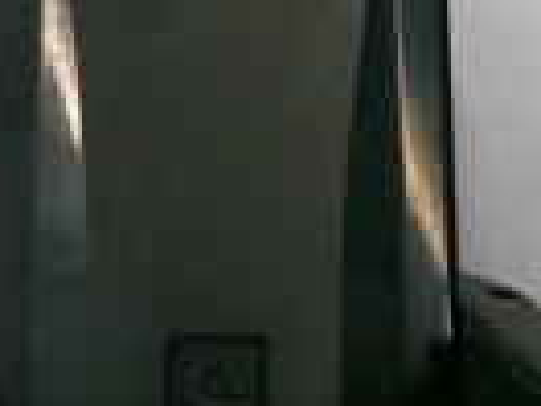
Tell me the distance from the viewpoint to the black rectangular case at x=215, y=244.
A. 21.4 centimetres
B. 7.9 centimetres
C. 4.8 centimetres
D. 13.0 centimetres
B.
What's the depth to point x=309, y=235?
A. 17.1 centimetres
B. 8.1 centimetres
B.
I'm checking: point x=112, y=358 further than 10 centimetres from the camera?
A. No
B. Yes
A.
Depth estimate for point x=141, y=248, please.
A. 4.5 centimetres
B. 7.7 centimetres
B.
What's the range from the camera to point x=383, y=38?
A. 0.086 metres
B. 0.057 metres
A.
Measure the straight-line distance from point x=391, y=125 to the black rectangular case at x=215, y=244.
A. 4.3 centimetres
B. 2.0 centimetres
B.
